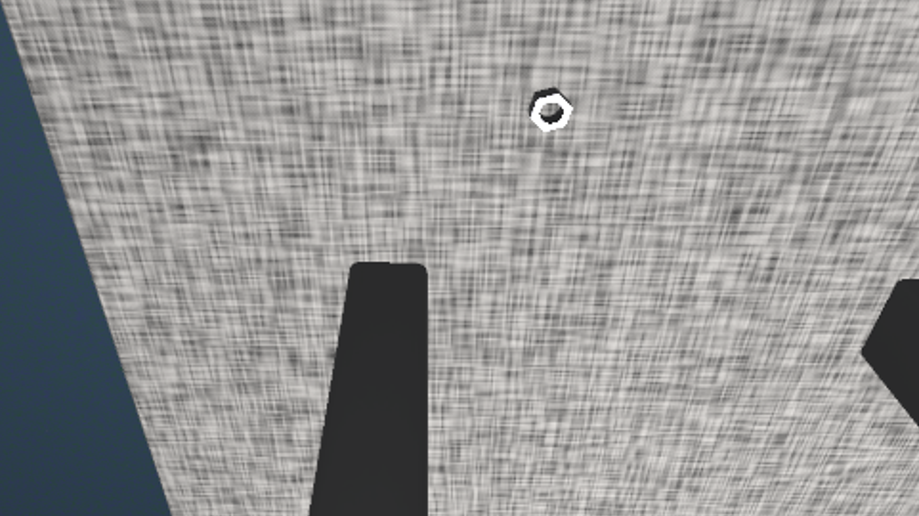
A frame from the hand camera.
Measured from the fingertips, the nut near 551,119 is 12.2 cm away.
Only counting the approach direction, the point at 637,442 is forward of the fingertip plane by 12.3 cm.
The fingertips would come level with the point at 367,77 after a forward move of 12.4 cm.
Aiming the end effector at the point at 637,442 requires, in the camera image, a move down.
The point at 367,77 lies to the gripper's left.
